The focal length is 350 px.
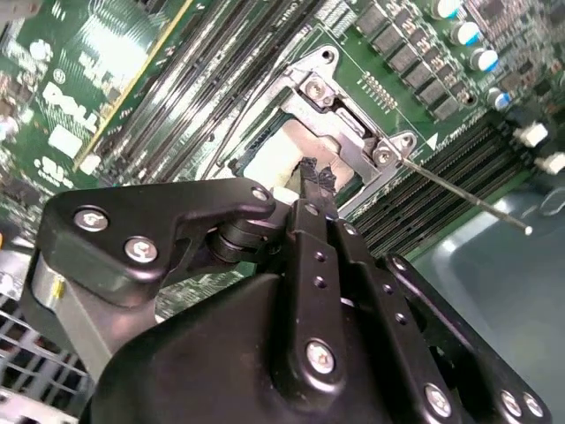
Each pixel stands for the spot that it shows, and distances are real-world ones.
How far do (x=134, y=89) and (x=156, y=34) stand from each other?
1.29 inches

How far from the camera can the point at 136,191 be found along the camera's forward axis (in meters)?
0.085

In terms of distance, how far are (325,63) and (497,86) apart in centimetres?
7.9

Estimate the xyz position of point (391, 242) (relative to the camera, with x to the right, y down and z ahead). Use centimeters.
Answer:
(6.3, 1.8, 19.9)

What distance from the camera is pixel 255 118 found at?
16.3 cm

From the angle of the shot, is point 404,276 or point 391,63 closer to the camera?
point 404,276

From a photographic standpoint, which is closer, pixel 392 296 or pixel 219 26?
pixel 392 296

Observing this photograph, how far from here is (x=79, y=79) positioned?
15.7cm

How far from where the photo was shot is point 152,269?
2.66 inches

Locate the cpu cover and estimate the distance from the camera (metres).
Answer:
(349,132), 0.160 metres

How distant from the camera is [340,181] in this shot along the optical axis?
0.174m

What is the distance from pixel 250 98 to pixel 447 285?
5.43 inches

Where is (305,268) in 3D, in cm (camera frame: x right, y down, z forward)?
(0.6, 1.4, 8.5)

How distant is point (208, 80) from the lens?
15.4cm

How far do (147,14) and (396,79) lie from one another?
10.9 cm

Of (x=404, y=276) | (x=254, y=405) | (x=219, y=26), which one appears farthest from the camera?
(x=219, y=26)

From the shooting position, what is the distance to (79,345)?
0.068 meters

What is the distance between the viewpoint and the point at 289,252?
9.7 centimetres

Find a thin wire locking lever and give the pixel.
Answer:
(455,189)
